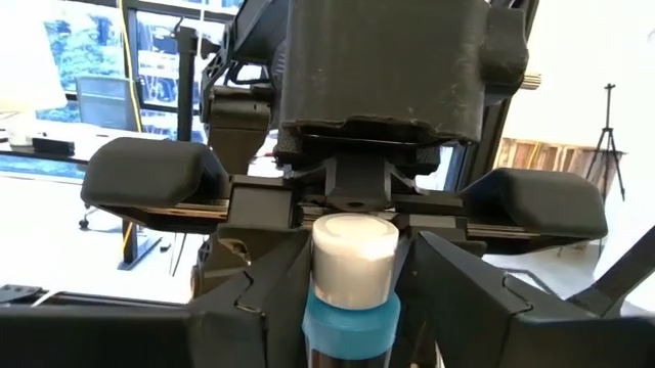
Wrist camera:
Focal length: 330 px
<question>In the wrist camera image, what side-to-side and up-down translation aligns the tool tip with the white cap at pixel (355, 236)?</question>
<answer>left 0.003 m, then up 0.008 m</answer>
